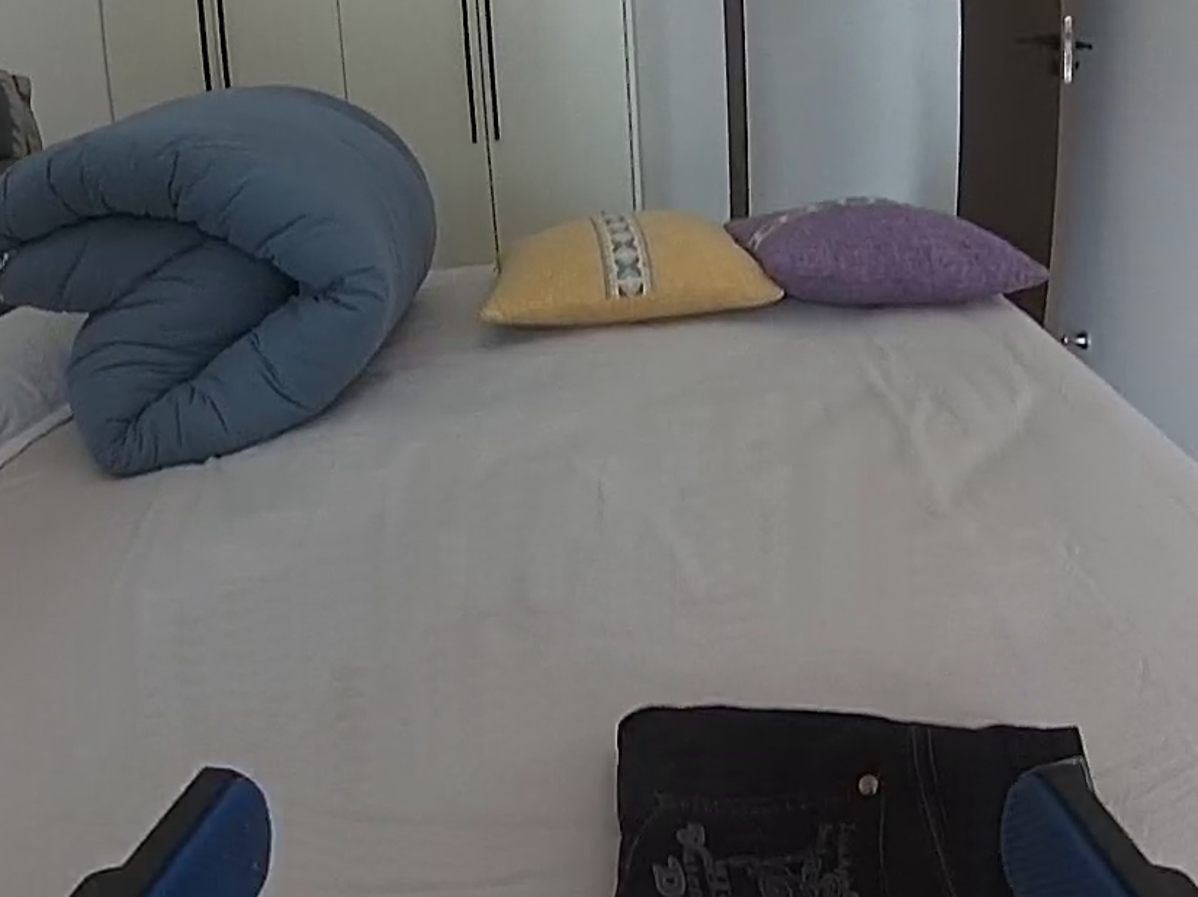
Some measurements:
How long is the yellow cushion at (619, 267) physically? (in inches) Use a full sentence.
The estimated length of the yellow cushion at (619, 267) is 15.4 in.
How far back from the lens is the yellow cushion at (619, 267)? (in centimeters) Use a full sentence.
The z-distance from the camera to the yellow cushion at (619, 267) is 131.1 cm.
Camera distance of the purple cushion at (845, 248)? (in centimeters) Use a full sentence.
Relative to the camera, the purple cushion at (845, 248) sits at a depth of 128.2 cm.
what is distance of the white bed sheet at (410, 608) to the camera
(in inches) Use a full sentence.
Seen from the camera, the white bed sheet at (410, 608) lies at a depth of 27.2 in.
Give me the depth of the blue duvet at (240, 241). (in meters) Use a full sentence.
Along the camera's viewing axis, the blue duvet at (240, 241) is 0.922 m out.
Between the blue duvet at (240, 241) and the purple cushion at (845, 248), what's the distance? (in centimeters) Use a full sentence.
The segment joining the blue duvet at (240, 241) and the purple cushion at (845, 248) has a length of 86.0 cm.
